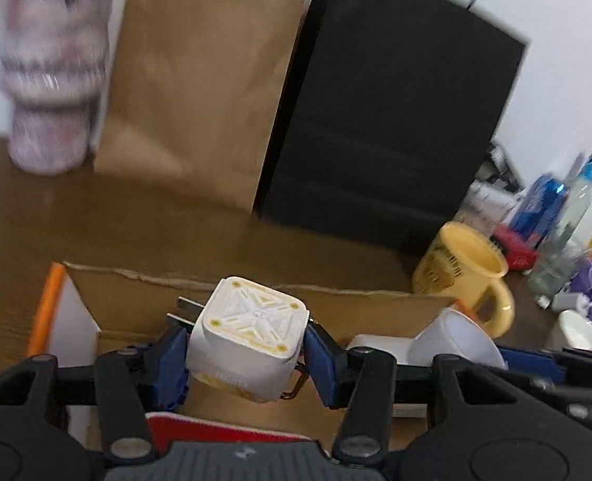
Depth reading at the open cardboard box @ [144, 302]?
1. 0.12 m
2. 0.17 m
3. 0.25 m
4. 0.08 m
3. 0.25 m
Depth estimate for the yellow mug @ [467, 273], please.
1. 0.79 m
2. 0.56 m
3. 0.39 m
3. 0.39 m
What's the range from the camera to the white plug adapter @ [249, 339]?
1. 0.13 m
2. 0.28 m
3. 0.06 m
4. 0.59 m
1. 0.13 m
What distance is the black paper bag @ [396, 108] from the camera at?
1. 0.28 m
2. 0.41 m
2. 0.41 m
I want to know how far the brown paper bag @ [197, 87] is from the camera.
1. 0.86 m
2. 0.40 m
2. 0.40 m
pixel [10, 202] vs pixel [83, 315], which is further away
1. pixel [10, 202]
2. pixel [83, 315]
1. pixel [10, 202]
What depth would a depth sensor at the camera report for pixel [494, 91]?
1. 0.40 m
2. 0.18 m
1. 0.40 m
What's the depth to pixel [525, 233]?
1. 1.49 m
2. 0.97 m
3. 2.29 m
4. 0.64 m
4. 0.64 m
